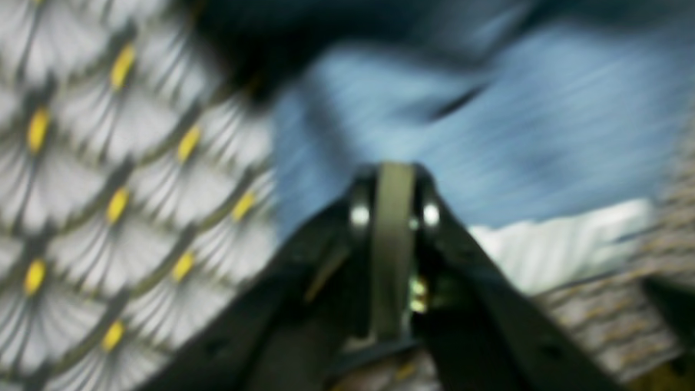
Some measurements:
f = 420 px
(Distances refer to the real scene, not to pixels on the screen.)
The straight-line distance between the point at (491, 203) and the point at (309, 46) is eleven centimetres.
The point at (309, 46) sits sixteen centimetres from the camera.
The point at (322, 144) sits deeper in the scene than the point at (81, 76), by three centimetres.
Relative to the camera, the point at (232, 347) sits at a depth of six centimetres.
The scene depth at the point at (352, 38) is seventeen centimetres.
